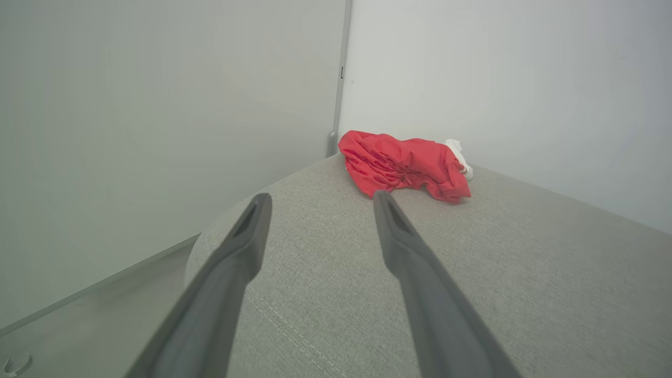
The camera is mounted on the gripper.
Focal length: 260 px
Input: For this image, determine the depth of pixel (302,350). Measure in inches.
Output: 8.3 in.
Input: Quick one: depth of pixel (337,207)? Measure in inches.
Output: 13.6 in.
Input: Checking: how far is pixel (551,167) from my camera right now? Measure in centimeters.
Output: 61.6 cm.
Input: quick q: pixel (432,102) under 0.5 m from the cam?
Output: No.
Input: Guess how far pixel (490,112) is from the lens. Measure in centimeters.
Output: 66.1 cm.
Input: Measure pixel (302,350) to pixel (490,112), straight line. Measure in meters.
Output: 0.706 m.
